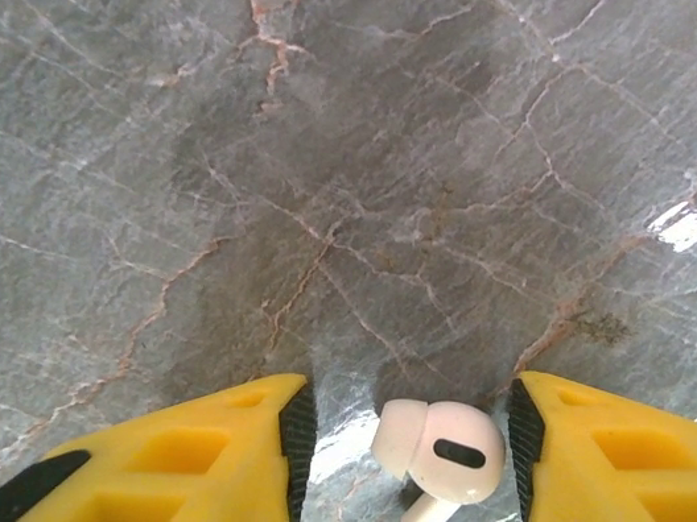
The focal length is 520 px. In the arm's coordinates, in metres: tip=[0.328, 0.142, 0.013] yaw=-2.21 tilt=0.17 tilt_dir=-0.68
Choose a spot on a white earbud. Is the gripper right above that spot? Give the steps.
White earbud: pixel (448, 443)
Spot straight below the gripper: (412, 395)
Offset right in the image ≈ 0.006 m
Offset up in the image ≈ -0.001 m
Image right, in the arm's axes = (cos(yaw), sin(yaw)) = (cos(-2.21), sin(-2.21)) = (-0.597, -0.803)
Image up, in the arm's axes = (-sin(yaw), cos(yaw)) = (0.803, -0.597)
Move = offset right · image right + offset up · image up = 0.006 · (-0.597, -0.803) + (-0.001) · (0.803, -0.597) = (-0.004, -0.004) m
Goal = tip + move = (0.328, 0.142) + (-0.004, -0.004) = (0.324, 0.138) m
Distance to move = √((-0.004)² + (-0.004)²) = 0.006 m
Lined up (within 0.02 m)? 0.006 < 0.02, so yes
